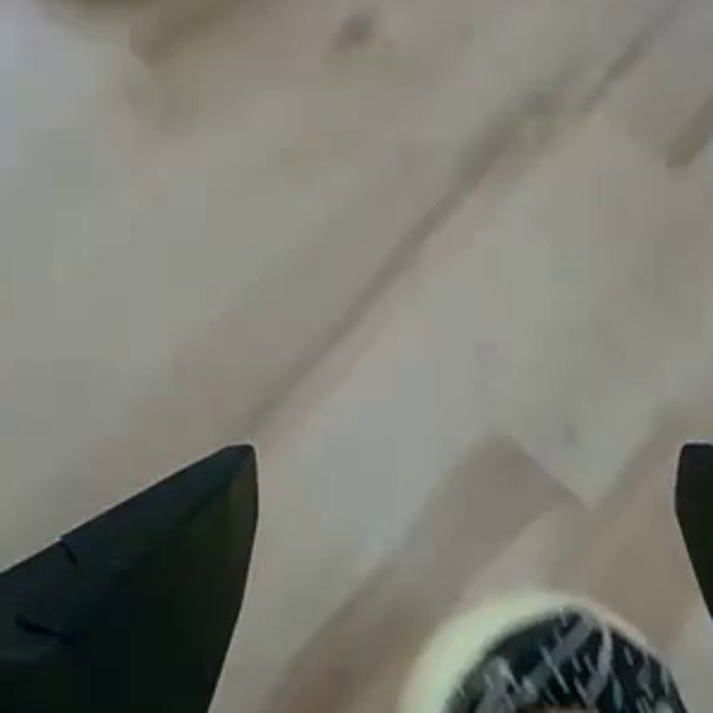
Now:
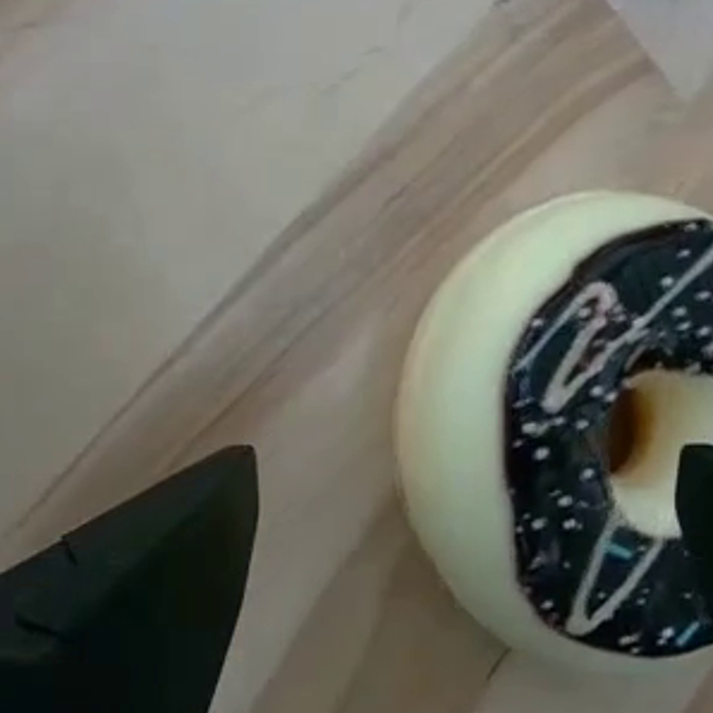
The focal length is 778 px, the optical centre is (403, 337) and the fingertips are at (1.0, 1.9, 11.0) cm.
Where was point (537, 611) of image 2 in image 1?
out of view
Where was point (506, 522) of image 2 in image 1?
out of view
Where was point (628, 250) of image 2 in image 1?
[520, 638]
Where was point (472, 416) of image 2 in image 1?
out of view
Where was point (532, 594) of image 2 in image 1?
out of view
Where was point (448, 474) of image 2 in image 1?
out of view
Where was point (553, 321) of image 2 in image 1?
[470, 690]
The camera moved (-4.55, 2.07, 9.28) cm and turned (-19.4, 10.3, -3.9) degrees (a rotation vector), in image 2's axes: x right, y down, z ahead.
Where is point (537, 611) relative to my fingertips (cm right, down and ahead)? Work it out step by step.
Same point in image 1: out of view, so can't triangulate
Estimated depth ≈ 11.7 cm
Right of the camera = (x - centre x) · depth / focal length = (537 - 403) · 11.7 / 778 = 2.0 cm
Down from the camera = (y - centre y) · depth / focal length = (611 - 337) · 11.7 / 778 = 4.1 cm
From the fingertips = (right, down, depth) - fingertips = (2.0, 4.1, 11.7) - (1.0, 1.9, 11.0) = (1.0, 2.2, 0.7) cm
Between the fingers? no
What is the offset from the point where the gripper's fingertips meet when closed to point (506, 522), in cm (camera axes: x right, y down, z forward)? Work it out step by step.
Same point in image 1: out of view, so can't triangulate
Estimated depth ≈ 11.5 cm
Right of the camera = (x - centre x) · depth / focal length = (506 - 403) · 11.5 / 778 = 1.5 cm
Down from the camera = (y - centre y) · depth / focal length = (522 - 337) · 11.5 / 778 = 2.7 cm
From the fingertips = (right, down, depth) - fingertips = (1.5, 2.7, 11.5) - (1.0, 1.9, 11.0) = (0.5, 0.8, 0.5) cm
Between the fingers? yes
